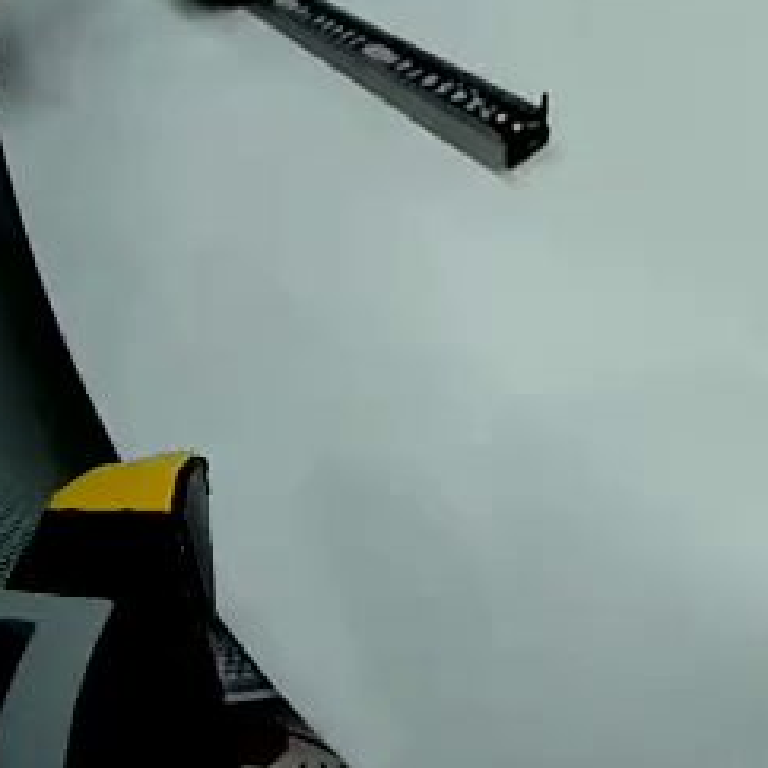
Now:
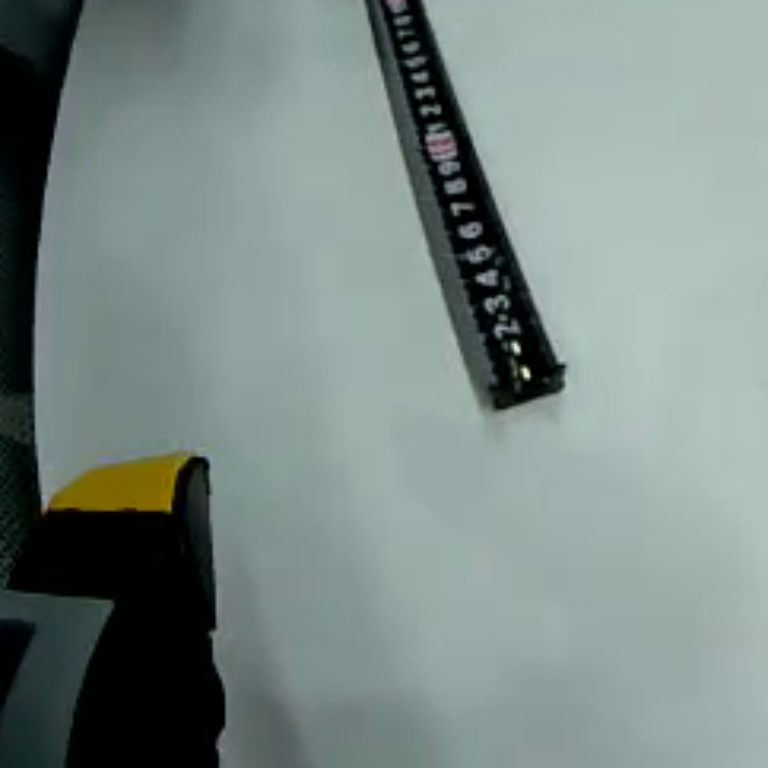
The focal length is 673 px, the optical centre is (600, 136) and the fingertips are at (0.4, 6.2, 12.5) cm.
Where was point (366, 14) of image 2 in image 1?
[268, 27]
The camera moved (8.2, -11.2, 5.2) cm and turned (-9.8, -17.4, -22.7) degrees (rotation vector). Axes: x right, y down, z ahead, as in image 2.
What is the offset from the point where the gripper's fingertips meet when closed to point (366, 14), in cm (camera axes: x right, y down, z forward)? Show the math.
Match in image 1: (268, 27)
Lens distortion: too large to triangulate
Estimated depth ≈ 31.4 cm
Right of the camera ≈ -11.6 cm
Down from the camera ≈ -6.1 cm
From the fingertips = (right, down, depth) − fingertips = (-11.6, -6.1, 31.4) − (0.4, 6.2, 12.5) = (-12.0, -12.3, 18.9) cm
If I closed now, would that point be between the fingertips? no
